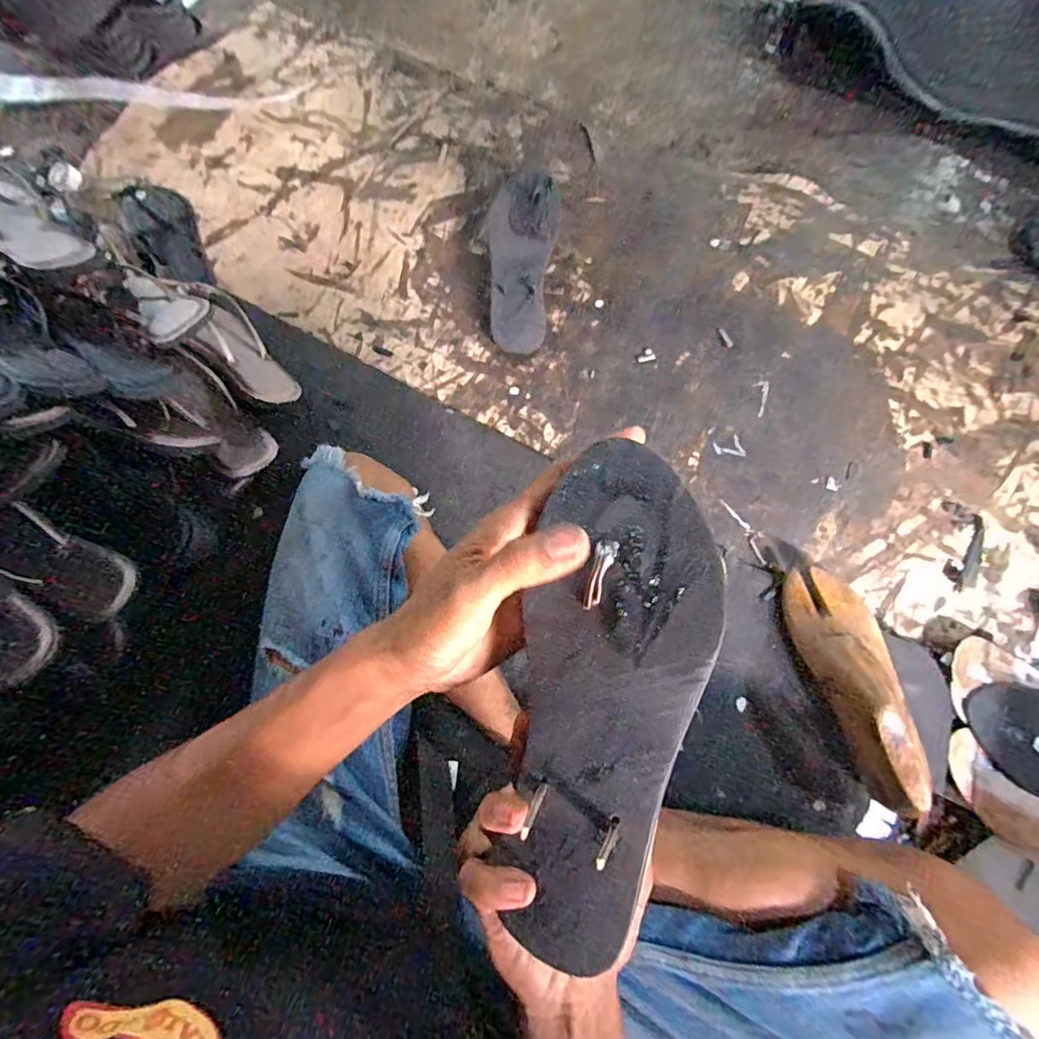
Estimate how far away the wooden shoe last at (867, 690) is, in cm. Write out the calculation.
Opposite edges: (800, 565), (927, 818)
Real size ~ 26.7 cm
Size in pixels = sqrt((927 - 800)**2 + (818 - 565)**2) = 283 px
Focal length ~ 520 px
Depth = focal length * real size / size in pixels = 520 * 26.7 / 283 = 49.1 cm
